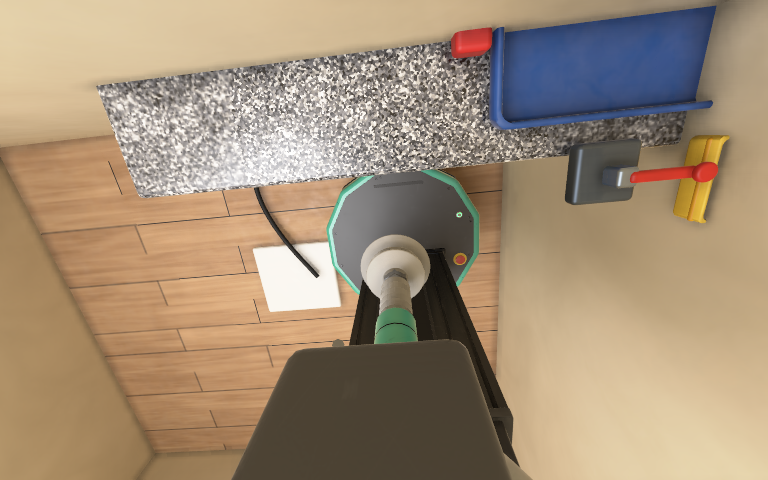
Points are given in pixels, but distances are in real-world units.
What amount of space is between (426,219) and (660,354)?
66.3 cm

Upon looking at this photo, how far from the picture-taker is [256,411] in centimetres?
168.9

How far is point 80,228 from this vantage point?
4.370ft

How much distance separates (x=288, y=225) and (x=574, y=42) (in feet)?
3.768

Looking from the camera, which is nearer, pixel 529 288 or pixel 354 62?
pixel 354 62

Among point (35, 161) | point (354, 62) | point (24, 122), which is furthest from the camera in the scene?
point (35, 161)

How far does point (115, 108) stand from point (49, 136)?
3.128 ft

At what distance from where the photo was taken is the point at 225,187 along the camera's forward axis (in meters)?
0.491

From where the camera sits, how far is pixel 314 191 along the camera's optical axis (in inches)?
49.04

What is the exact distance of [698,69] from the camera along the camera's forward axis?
408mm

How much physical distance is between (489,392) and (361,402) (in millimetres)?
531

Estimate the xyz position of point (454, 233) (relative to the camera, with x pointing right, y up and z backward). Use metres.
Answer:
(0.248, 0.023, -1.031)

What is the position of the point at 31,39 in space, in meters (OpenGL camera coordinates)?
(-0.320, 0.182, -0.266)

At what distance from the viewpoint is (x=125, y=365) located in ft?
5.245

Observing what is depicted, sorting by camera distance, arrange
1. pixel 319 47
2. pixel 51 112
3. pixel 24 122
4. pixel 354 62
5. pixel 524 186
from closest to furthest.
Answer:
pixel 319 47 < pixel 354 62 < pixel 51 112 < pixel 24 122 < pixel 524 186

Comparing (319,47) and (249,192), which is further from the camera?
(249,192)

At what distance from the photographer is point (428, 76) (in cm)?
42.6

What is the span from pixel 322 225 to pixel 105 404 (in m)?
1.556

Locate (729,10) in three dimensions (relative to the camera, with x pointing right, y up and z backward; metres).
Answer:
(0.435, 0.289, -0.369)

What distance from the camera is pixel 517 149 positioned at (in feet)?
1.500

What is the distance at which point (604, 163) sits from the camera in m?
0.421

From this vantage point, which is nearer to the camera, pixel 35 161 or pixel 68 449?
pixel 35 161

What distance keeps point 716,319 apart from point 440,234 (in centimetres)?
68.7
